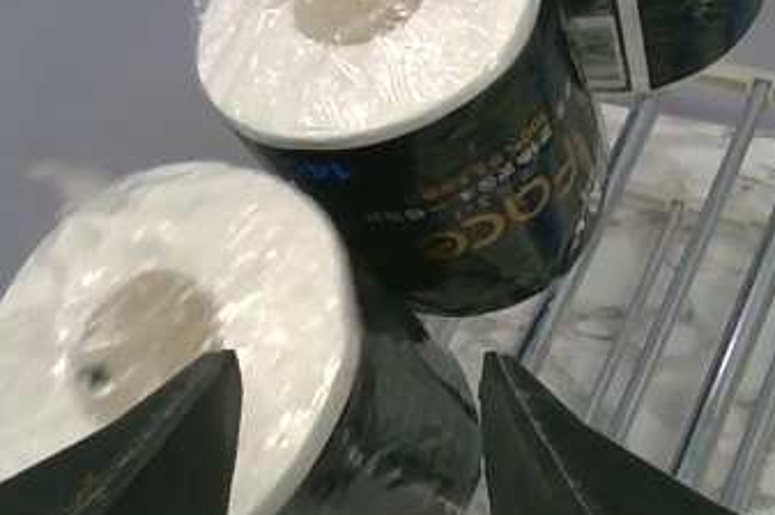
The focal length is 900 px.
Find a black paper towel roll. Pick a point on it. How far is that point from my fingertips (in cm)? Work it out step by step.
Where the fingertips would meet: at (353, 373), depth ≈ 14.9 cm
Black paper towel roll: at (382, 51), depth ≈ 22.3 cm
Forward = object depth - fingertip depth = 22.3 - 14.9 = 7.4 cm
Right of the fingertips ≈ 0.4 cm
Down from the fingertips ≈ -7.0 cm
Distance = √(forward² + right² + down²) = √(7.4² + 0.4² + (-7.0)²) = 10.2 cm
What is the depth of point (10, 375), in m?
0.21
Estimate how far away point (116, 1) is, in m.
0.38
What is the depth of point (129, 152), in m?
0.41
